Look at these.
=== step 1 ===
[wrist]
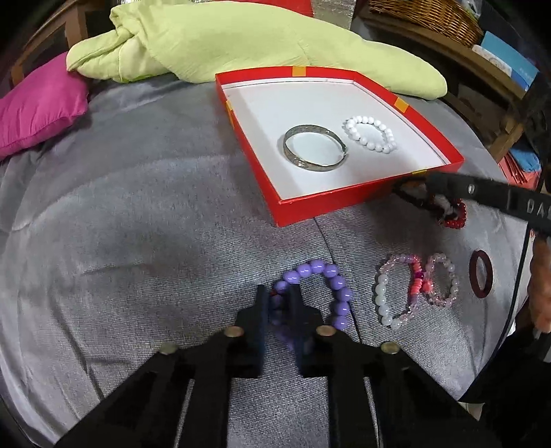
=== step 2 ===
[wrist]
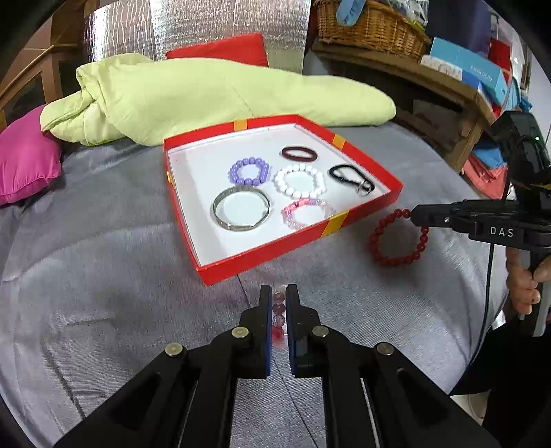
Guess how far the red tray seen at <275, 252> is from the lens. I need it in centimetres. 18.6
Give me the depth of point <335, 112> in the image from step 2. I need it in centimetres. 39.6
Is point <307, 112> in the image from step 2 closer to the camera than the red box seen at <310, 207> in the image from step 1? No
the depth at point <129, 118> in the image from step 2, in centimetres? 26.1
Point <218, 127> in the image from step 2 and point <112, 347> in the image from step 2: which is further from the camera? point <218, 127> in the image from step 2
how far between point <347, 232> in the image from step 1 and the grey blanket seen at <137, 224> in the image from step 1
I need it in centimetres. 16.8
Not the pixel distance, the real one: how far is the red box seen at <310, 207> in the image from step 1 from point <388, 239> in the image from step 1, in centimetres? 7.0
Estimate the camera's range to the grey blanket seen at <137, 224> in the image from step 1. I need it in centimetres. 14.7
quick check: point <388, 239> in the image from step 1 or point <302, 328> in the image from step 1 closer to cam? point <302, 328> in the image from step 1
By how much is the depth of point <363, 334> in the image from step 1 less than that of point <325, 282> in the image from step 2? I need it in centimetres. 6.2
